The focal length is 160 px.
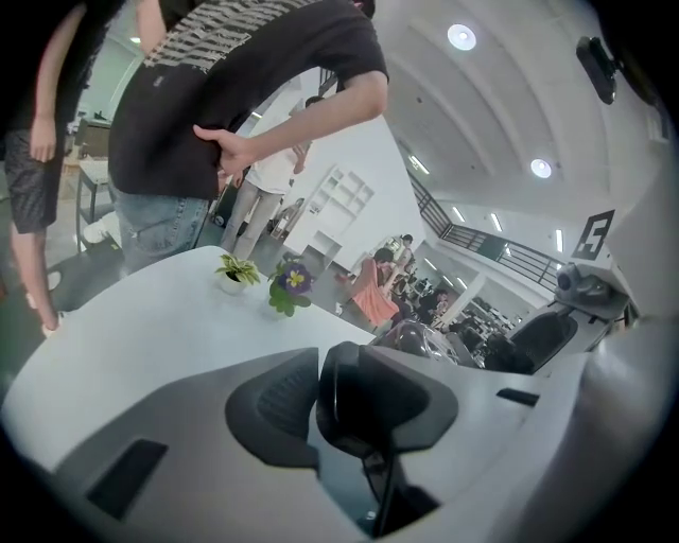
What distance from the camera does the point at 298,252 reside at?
122.38 inches

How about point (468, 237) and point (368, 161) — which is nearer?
point (368, 161)

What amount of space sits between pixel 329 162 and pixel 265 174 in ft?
7.95

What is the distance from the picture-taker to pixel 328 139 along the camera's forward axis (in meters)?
2.81

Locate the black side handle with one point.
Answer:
(366,398)

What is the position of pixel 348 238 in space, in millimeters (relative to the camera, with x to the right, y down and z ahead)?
(252, -678, 3703)

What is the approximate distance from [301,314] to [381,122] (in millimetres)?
4250

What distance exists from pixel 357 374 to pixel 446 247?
6.81 meters

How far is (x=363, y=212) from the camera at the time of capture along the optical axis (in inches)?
138.77

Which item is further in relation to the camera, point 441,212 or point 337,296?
point 441,212

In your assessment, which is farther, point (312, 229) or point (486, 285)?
point (486, 285)

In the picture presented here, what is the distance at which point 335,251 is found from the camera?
10.896 feet

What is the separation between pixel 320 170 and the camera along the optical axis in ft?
9.96

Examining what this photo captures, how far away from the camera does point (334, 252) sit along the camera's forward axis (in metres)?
3.35

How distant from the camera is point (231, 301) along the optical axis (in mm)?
294

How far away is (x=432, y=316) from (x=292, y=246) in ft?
11.54

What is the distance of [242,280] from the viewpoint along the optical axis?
0.29 meters

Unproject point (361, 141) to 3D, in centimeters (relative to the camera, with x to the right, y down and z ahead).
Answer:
(50.5, -269.2, 291.2)
